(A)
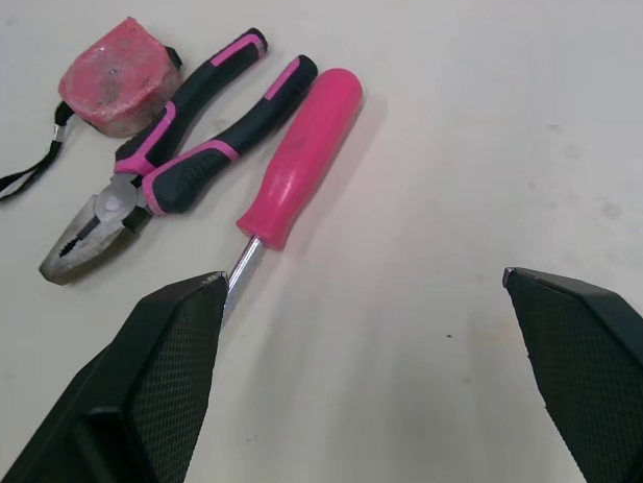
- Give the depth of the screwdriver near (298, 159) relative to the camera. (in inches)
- roughly 6.4 in
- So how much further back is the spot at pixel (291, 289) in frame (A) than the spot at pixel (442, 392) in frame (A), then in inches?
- roughly 1.0 in
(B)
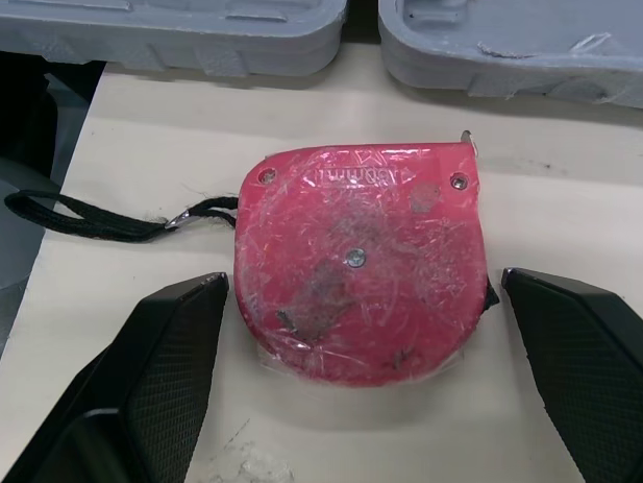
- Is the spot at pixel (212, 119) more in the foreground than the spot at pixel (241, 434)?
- no
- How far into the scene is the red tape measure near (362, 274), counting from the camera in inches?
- roughly 3.3 in
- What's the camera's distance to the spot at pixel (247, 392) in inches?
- roughly 3.7 in
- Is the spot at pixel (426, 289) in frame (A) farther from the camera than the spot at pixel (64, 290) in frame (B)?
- yes
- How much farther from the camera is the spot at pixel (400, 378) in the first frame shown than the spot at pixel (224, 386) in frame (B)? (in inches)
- 1.6 in
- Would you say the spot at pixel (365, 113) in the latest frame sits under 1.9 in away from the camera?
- no
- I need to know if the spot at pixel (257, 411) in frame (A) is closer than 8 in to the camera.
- yes
